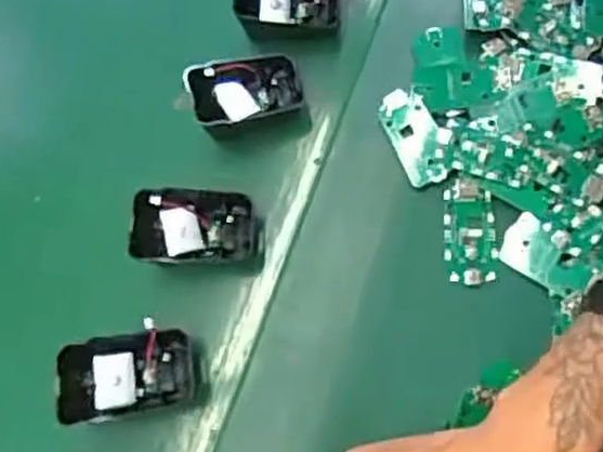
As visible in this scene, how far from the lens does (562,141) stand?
44.0 cm

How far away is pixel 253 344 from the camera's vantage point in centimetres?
45.5

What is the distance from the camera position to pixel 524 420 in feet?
1.127

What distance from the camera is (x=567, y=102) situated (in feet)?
1.448

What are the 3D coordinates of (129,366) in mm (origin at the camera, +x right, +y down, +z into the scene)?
(-93, 76, 458)

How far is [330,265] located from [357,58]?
15.6 centimetres

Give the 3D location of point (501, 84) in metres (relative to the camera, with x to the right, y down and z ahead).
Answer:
(0.126, -0.088, 0.456)

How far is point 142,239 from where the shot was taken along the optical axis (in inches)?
17.71

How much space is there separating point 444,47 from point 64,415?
30.6 centimetres

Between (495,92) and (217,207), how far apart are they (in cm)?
18.5

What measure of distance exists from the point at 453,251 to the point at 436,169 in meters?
0.051

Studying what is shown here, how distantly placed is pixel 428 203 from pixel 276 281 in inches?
4.00

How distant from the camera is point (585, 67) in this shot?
44.8 centimetres

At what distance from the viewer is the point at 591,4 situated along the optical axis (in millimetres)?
463

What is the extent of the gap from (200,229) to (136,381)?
9.1 centimetres

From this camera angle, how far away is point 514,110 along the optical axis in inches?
17.77

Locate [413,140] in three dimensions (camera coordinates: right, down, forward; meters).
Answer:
(0.071, -0.054, 0.467)

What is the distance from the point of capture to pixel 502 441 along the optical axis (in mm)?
344
